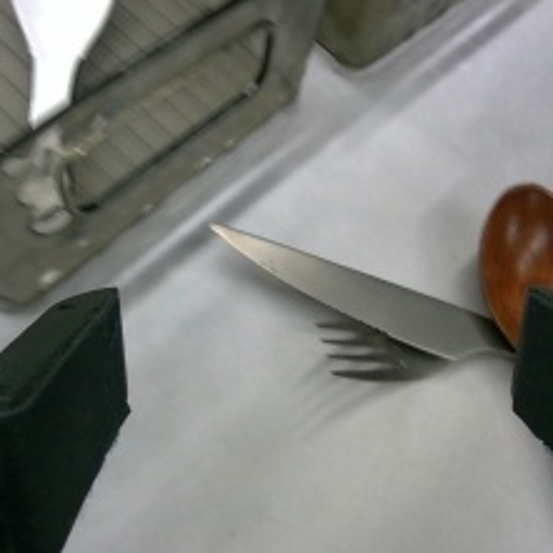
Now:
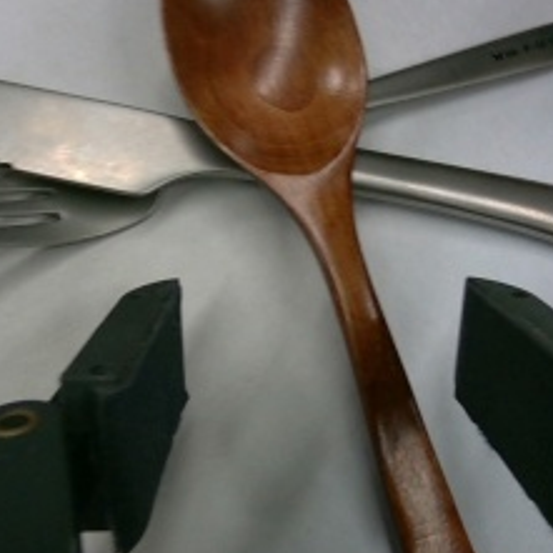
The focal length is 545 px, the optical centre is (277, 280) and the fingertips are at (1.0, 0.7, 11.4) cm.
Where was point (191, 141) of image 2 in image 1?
[486, 331]
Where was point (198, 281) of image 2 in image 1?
[475, 417]
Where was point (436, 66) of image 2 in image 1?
out of view
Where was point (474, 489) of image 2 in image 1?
out of view
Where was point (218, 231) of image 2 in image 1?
[488, 386]
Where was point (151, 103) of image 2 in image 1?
[467, 305]
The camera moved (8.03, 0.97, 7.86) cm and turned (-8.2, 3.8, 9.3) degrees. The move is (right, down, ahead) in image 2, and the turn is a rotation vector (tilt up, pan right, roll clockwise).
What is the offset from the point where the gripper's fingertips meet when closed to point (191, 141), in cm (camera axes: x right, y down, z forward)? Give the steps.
Same point in image 1: (486, 331)
Lens distortion: small
With the camera's turn undone = (486, 331) rotated by (8.2, -3.8, -9.3) degrees = (445, 222)
Disparity in x = 445 - 191 = 254 px
Pixels from centre = 445 - 277 = 168 px
Depth = (focal length * move right - pixels from centre * move ahead) / disparity = (545 * 8.03 - 168 * 7.86) / 254 = (4376.35 - 1320.48) / 254 = 3055.87 / 254 = 12.0 cm
Right of the camera = (x - centre x) * depth / focal length = (191 - 277) * 12.0 / 545 = -1.9 cm
Down from the camera = (y - centre y) * depth / focal length = (141 - 280) * 12.0 / 545 = -3.1 cm
Offset = (right, down, depth) - fingertips = (-1.9, -3.1, 12.0) - (1.0, 0.7, 11.4) = (-2.9, -3.8, 0.6) cm
Between the fingers? no
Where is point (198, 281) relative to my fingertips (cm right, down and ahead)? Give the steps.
Same point in image 1: (475, 417)
Lens distortion: small
With the camera's turn undone = (475, 417) rotated by (8.2, -3.8, -9.3) degrees = (444, 305)
Disparity in x = 444 - 198 = 246 px
Pixels from centre = 444 - 277 = 167 px
Depth = (focal length * move right - pixels from centre * move ahead) / disparity = (545 * 8.03 - 167 * 7.86) / 246 = (4376.35 - 1312.62) / 246 = 3063.73 / 246 = 12.5 cm
Right of the camera = (x - centre x) * depth / focal length = (198 - 277) * 12.5 / 545 = -1.8 cm
Down from the camera = (y - centre y) * depth / focal length = (281 - 280) * 12.5 / 545 = 0.0 cm
Offset = (right, down, depth) - fingertips = (-1.8, 0.0, 12.5) - (1.0, 0.7, 11.4) = (-2.8, -0.7, 1.1) cm
Between the fingers? maybe
